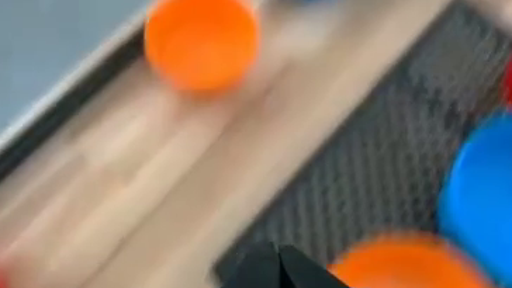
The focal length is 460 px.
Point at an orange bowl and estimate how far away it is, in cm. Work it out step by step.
Location: (200, 25)
Opposite edges: (163, 0), (241, 78)
Span in pixels = sqrt((241 - 163)^2 + (78 - 0)^2) = 110 px
Actual span ≈ 12.1 cm
Depth = focal length * actual span / span in pixels = 460 * 12.1 / 110 = 50.6 cm
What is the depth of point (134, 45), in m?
0.505
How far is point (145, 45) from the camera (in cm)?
51.0
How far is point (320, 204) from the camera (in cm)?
33.2
